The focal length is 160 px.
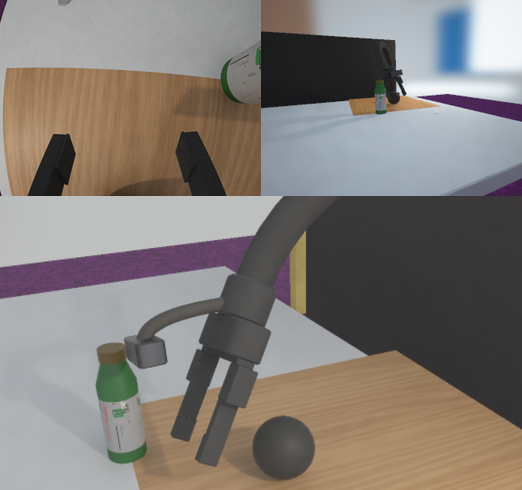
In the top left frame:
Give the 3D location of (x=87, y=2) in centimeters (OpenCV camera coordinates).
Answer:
(-5.0, -11.2, 15.6)

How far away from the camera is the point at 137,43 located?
0.477 feet

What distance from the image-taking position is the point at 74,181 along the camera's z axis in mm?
156

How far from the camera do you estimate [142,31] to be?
0.144 meters

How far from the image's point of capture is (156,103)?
0.141 m

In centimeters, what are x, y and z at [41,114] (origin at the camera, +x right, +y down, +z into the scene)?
(-10.4, 1.9, 16.4)

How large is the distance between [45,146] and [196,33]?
206mm

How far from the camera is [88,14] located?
0.155 meters

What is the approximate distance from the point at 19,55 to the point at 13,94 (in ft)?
0.184

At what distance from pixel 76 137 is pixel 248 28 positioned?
218 mm

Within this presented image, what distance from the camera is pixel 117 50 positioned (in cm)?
14.9

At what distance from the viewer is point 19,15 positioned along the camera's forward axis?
17.8 cm

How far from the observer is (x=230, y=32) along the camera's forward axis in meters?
0.128

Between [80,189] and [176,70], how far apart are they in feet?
0.539

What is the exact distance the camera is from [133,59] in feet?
0.479

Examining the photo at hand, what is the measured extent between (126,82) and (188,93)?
5.8 cm

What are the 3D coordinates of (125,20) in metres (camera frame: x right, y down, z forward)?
(-0.005, -0.079, 0.148)

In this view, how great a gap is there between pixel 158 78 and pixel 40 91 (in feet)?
0.439
